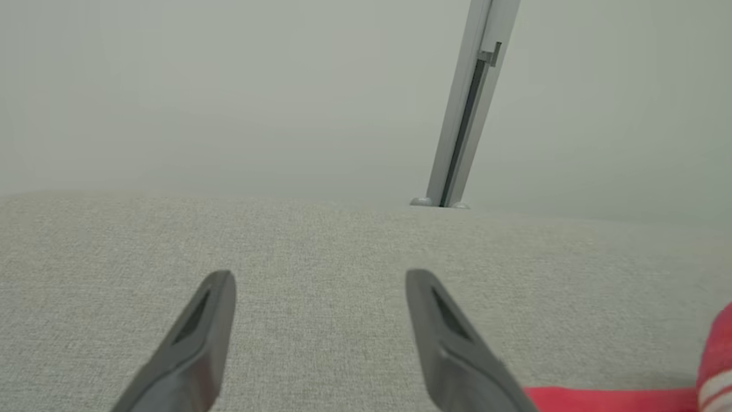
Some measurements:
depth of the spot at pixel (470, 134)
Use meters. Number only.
0.748

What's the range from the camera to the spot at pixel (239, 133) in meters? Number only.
0.722

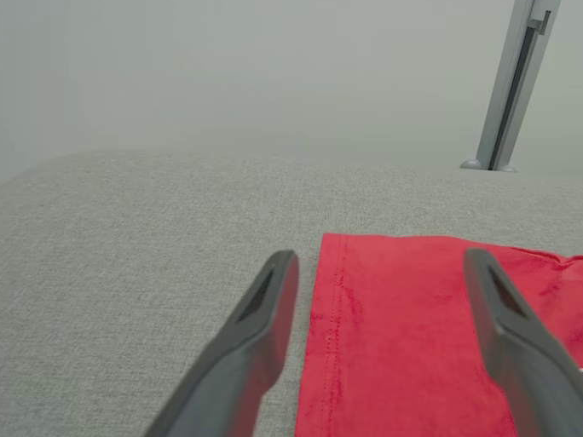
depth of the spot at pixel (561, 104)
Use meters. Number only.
0.638

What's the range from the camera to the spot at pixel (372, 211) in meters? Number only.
0.353

